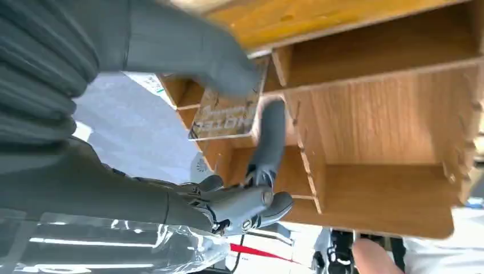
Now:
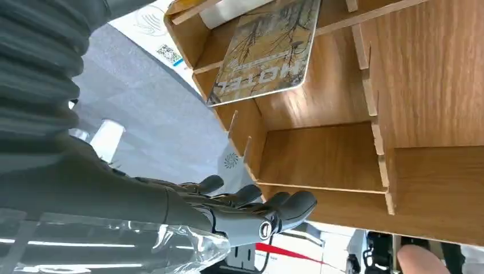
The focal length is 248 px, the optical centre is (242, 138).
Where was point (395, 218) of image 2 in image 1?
[324, 217]
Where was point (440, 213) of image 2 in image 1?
[350, 211]
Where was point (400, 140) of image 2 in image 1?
[329, 158]
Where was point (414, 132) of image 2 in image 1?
[337, 154]
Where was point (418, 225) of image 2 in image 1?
[336, 220]
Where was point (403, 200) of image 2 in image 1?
[328, 202]
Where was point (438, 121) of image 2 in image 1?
[351, 147]
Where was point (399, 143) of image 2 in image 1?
[329, 161]
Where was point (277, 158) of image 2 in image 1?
[240, 171]
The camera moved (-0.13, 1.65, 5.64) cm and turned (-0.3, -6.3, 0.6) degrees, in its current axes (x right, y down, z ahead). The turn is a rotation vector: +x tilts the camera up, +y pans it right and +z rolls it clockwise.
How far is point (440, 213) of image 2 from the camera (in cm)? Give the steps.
Same point in image 1: (350, 211)
Lens distortion: small
Corrected for the turn = (350, 211) rotated by (0.3, 6.3, -0.6) degrees = (385, 212)
Disparity in x = 385 - 440 = -55 px
Pixels from centre = 385 - 242 = 143 px
Depth = (focal length * move right - pixels from centre * move ahead) / disparity = (248 * (-0.13) - 143 * 5.64) / (-55) = (-32.24 - 806.52) / (-55) = -838.76 / (-55) = 15.3 cm
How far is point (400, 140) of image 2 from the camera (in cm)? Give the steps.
Same point in image 1: (329, 158)
Lens distortion: small
Corrected for the turn = (329, 158) rotated by (0.3, 6.3, -0.6) degrees = (361, 156)
Disparity in x = 361 - 400 = -39 px
Pixels from centre = 361 - 242 = 119 px
Depth = (focal length * move right - pixels from centre * move ahead) / disparity = (248 * (-0.13) - 119 * 5.64) / (-39) = (-32.24 - 671.16) / (-39) = -703.4 / (-39) = 18.0 cm
